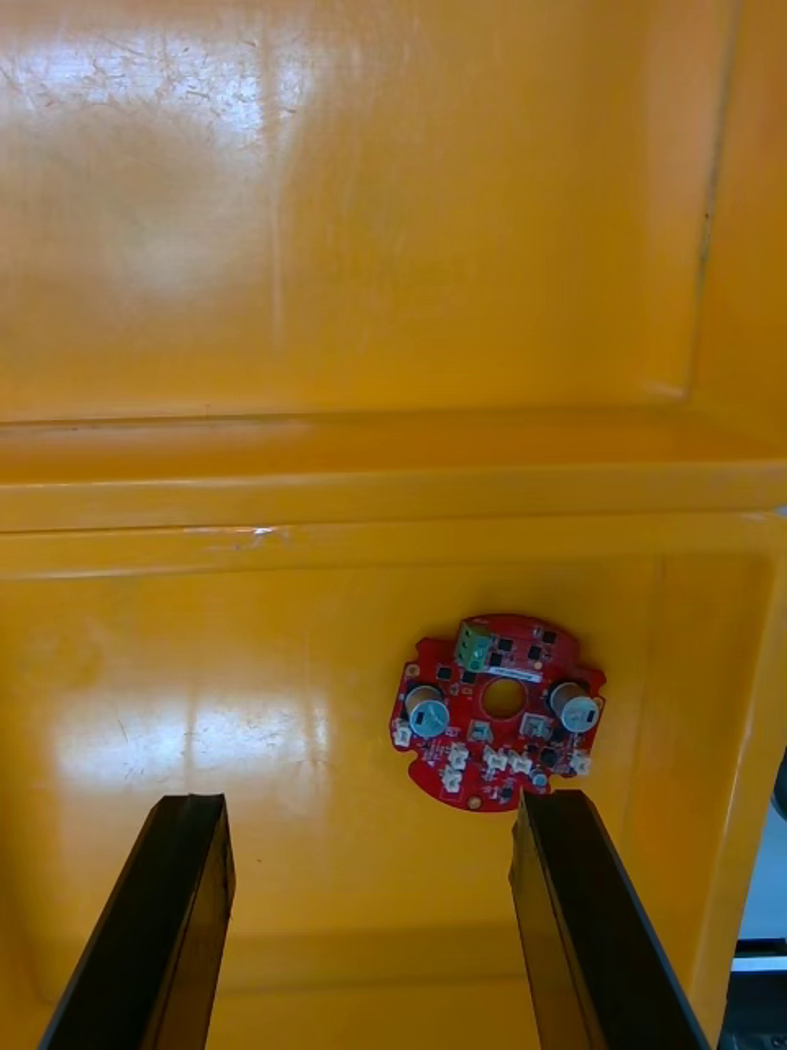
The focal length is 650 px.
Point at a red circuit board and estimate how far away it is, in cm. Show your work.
Location: (468, 752)
Edge pixels: (399, 689), (594, 737)
Span in pixels = sqrt((594 - 399)**2 + (737 - 689)**2) = 201 px
Real span ~ 8.8 cm
Distance = focal length * real span / span in pixels = 650 * 8.8 / 201 = 28.5 cm
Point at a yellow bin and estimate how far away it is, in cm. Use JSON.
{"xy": [271, 358], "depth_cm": 23.4}
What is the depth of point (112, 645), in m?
0.269
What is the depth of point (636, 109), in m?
0.213
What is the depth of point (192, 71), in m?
0.205
